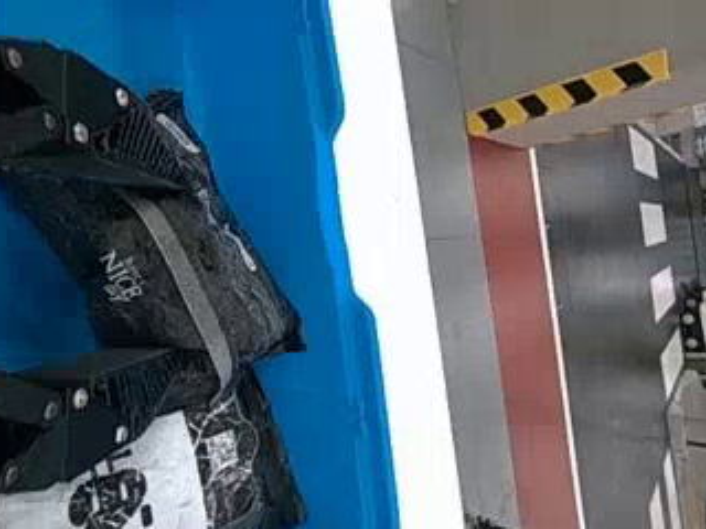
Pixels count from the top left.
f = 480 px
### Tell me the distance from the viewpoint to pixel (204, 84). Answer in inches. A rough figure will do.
I'd estimate 9 in.

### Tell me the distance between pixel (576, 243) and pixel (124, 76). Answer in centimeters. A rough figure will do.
About 389 cm.

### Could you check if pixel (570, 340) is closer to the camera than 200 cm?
no

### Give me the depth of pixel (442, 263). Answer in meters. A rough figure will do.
Looks like 1.96 m.

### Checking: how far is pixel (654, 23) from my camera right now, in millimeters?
Approximately 1778 mm.

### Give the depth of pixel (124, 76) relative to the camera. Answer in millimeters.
Approximately 221 mm.

